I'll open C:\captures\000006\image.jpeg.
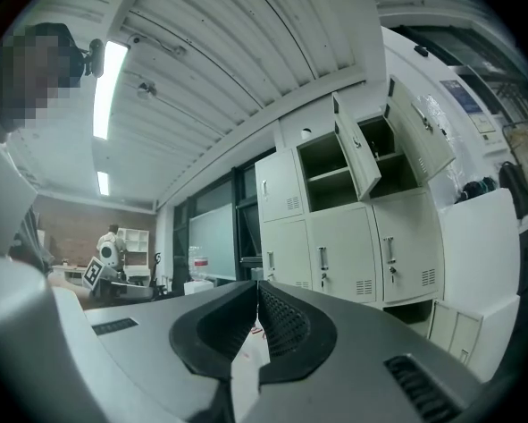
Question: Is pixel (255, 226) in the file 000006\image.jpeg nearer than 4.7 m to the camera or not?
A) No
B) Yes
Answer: B)

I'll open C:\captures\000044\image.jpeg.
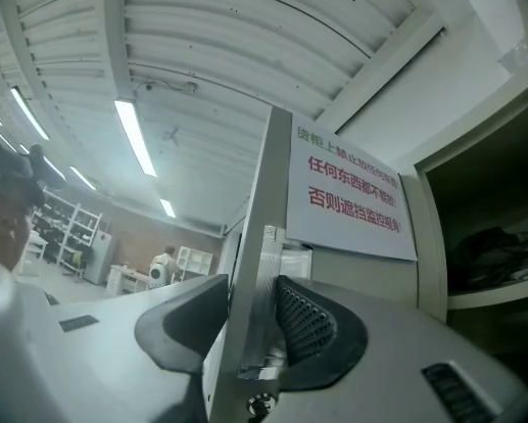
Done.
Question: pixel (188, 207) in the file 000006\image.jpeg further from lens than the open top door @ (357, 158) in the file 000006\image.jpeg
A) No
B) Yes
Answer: B)

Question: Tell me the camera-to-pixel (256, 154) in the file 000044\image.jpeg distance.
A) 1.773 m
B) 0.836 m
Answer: A)

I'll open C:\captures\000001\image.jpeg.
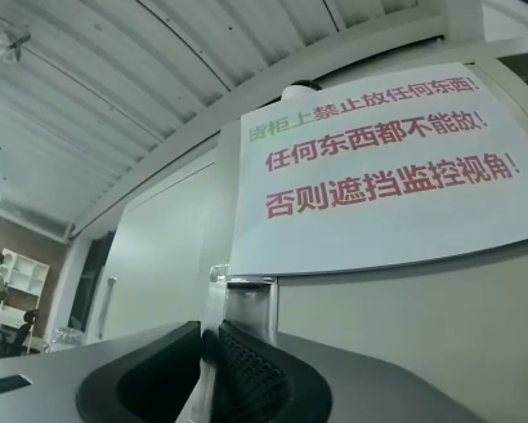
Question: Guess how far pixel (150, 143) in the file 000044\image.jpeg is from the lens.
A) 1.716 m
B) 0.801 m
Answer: A)

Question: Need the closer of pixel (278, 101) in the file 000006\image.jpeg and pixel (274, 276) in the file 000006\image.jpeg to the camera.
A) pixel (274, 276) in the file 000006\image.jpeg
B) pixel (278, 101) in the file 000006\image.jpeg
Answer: A)

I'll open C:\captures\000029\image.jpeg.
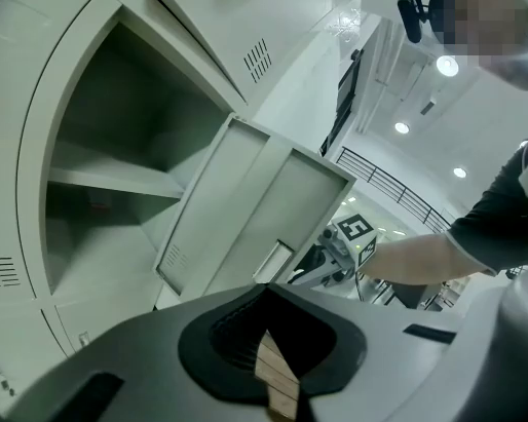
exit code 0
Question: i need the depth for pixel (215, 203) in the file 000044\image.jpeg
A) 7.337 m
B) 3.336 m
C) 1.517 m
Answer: B)

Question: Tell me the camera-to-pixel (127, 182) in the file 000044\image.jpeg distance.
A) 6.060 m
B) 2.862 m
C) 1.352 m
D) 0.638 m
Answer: B)

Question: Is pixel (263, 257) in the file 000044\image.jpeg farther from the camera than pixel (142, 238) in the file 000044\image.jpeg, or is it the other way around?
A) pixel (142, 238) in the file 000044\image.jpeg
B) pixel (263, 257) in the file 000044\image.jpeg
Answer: A)

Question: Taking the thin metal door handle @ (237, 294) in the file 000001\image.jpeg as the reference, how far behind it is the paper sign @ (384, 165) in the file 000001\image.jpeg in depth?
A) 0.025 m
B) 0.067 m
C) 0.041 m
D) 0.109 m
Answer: A)

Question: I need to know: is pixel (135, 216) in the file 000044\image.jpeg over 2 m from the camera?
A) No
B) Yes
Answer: B)

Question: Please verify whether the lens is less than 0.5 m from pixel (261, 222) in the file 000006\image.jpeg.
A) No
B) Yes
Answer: A)

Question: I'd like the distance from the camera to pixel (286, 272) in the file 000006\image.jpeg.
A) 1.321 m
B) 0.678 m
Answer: B)

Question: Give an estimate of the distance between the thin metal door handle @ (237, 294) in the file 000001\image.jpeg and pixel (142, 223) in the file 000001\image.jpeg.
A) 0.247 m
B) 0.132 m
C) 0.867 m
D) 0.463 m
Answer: A)

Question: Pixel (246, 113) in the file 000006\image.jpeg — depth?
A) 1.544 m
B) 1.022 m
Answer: A)

